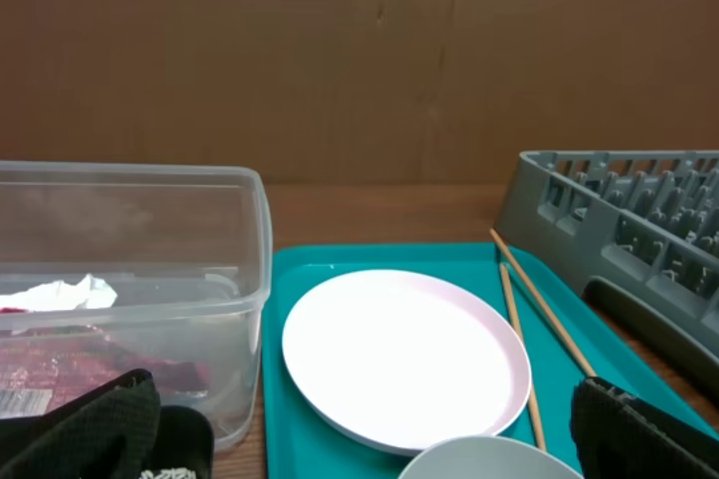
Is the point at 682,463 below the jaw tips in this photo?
yes
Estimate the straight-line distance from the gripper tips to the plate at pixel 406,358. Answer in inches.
approx. 9.8 in
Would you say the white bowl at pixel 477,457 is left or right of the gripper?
right
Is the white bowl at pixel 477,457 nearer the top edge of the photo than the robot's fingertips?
no
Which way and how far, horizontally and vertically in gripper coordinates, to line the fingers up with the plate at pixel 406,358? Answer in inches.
right by 1.2 in, then down by 6.2 in
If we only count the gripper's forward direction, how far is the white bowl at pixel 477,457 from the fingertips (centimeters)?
approx. 8.3 cm
